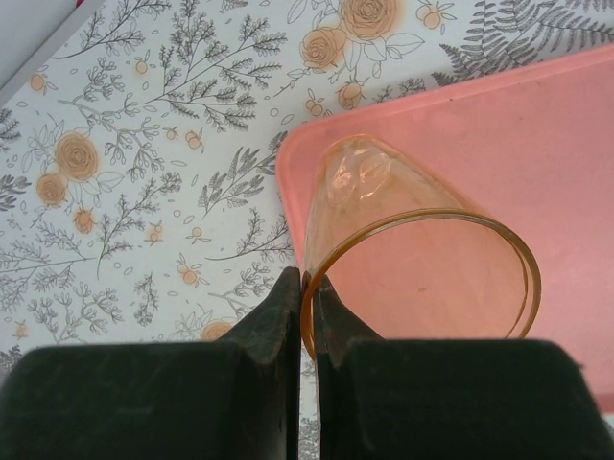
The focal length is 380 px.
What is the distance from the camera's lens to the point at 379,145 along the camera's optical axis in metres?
0.250

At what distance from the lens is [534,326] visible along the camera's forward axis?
0.292m

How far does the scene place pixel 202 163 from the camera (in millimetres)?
303

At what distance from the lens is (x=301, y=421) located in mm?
350

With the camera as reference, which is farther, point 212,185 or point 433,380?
point 212,185

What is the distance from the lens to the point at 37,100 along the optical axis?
0.311 m

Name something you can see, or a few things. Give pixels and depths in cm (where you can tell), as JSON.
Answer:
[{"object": "tray", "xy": [537, 144], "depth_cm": 26.0}, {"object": "amber glass", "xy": [403, 260]}]

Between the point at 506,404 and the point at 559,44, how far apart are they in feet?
0.981

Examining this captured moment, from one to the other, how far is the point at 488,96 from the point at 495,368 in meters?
0.272

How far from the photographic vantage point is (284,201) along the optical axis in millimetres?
294

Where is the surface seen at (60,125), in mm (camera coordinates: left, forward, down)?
(204, 313, -89)

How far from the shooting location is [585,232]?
270mm

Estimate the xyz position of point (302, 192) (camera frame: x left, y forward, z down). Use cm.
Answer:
(0.1, 29.2, -3.0)

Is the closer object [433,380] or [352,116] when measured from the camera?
[433,380]

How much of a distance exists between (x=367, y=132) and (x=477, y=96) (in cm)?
7.8

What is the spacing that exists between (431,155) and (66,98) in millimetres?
295

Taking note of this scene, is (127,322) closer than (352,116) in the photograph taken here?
No

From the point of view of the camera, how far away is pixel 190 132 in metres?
0.298
